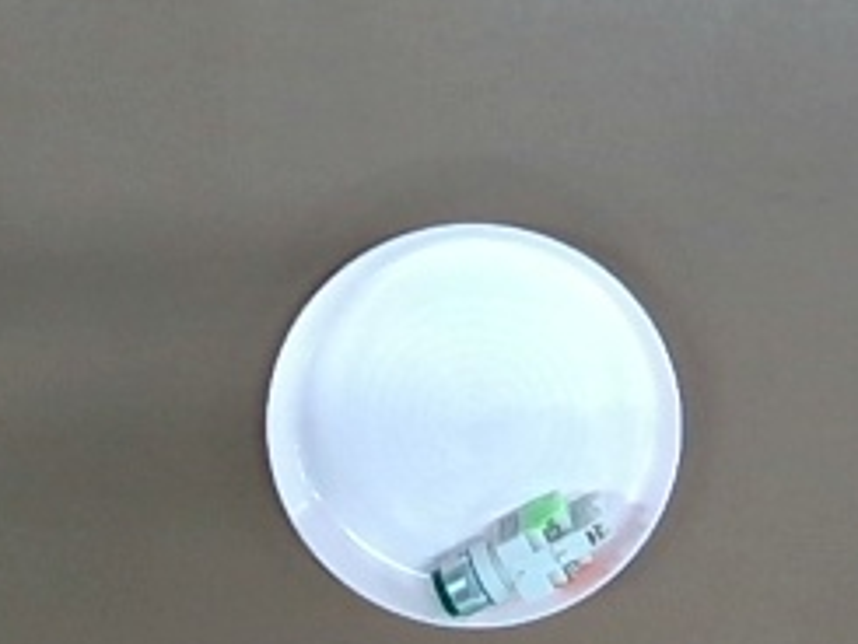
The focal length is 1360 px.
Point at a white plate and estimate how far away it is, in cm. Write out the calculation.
Location: (467, 376)
Edge pixels: (267, 425), (677, 425)
Size in pixels = 677 - 267 = 410 px
Real size ≈ 18.3 cm
Distance = focal length × real size / size in pixels = 1360 × 18.3 / 410 = 60.7 cm
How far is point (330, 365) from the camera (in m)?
0.614
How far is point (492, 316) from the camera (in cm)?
61.1
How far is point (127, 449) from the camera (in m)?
0.621
